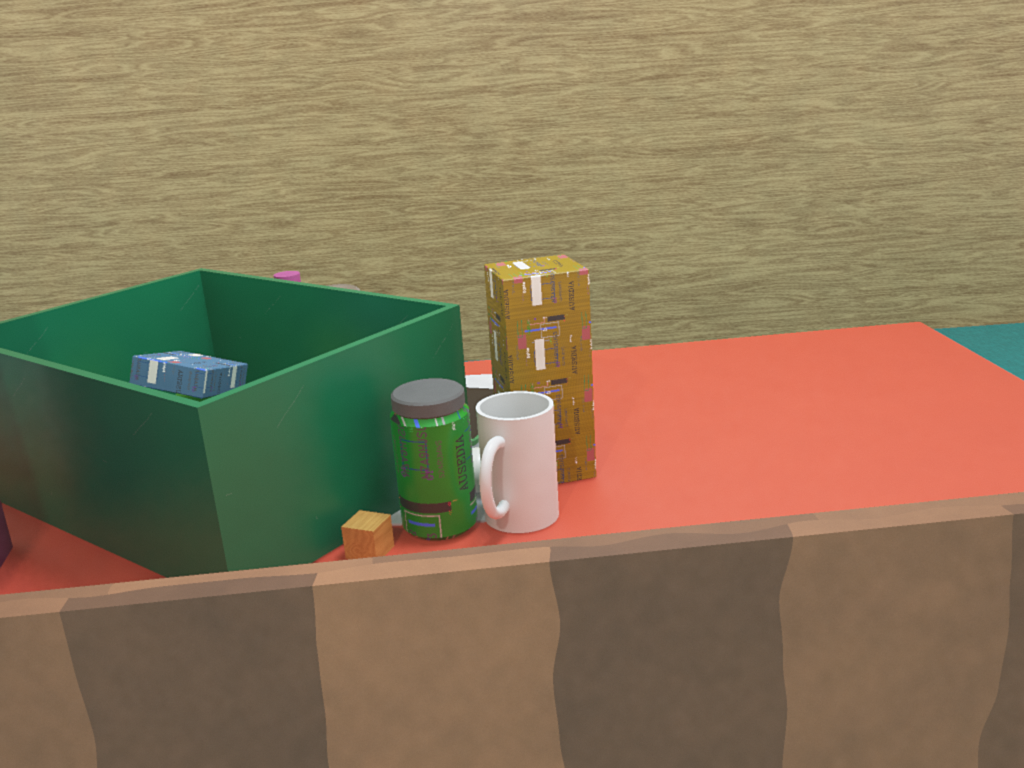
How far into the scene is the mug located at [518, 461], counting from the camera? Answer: 82.5 centimetres
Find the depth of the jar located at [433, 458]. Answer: 81.2 centimetres
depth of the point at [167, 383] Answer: 93.4 centimetres
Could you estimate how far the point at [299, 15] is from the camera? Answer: 317.1 centimetres
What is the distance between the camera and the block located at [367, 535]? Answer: 81.2 centimetres
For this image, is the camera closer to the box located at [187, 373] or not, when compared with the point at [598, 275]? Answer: Yes
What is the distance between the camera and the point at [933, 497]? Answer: 86.6 centimetres
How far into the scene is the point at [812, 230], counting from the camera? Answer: 346.3 centimetres
